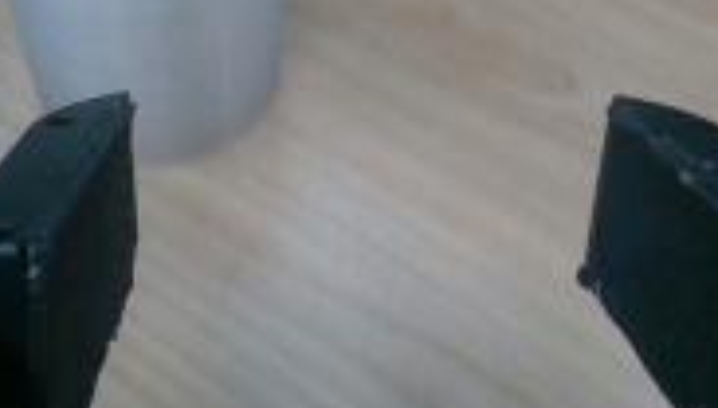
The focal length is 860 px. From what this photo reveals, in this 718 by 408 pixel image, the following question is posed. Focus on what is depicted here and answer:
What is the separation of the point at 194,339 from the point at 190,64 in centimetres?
6.4

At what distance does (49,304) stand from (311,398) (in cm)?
13.3

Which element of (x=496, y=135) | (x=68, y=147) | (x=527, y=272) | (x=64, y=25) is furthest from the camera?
(x=496, y=135)

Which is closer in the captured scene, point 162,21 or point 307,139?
point 162,21

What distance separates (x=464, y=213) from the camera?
22.8 cm

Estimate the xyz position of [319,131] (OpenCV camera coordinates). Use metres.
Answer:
(-0.011, -0.021, 0.238)

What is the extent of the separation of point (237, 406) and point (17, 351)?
12.9 cm

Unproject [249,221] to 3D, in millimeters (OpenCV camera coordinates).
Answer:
(-29, 4, 220)

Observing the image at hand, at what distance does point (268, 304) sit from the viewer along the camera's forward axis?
0.208 meters

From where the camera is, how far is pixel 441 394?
0.660ft

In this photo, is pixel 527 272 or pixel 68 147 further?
pixel 527 272

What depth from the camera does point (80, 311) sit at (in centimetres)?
7.7

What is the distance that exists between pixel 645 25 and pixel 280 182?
0.430 feet

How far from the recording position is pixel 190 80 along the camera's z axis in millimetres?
201

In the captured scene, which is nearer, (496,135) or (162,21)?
(162,21)

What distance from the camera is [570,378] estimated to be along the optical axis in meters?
0.207

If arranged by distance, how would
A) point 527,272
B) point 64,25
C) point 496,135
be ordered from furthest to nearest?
point 496,135
point 527,272
point 64,25

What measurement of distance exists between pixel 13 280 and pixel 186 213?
0.153 m

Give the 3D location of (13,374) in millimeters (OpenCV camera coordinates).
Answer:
(-29, 14, 70)

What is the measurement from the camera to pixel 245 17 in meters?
0.200

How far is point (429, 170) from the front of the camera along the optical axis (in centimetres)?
23.5

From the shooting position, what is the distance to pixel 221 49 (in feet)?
0.658
